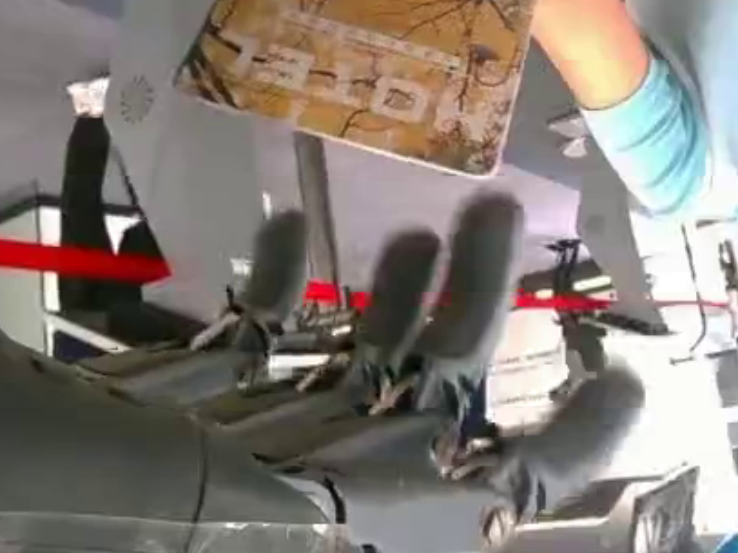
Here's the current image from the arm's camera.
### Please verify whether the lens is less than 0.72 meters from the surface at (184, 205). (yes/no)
no

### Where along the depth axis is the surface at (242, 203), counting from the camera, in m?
1.53

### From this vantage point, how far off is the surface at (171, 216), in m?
1.46

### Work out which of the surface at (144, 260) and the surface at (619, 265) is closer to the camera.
surface at (144, 260)

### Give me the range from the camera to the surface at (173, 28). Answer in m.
1.50

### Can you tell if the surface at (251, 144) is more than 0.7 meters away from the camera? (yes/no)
yes

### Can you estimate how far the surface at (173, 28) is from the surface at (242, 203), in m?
0.35

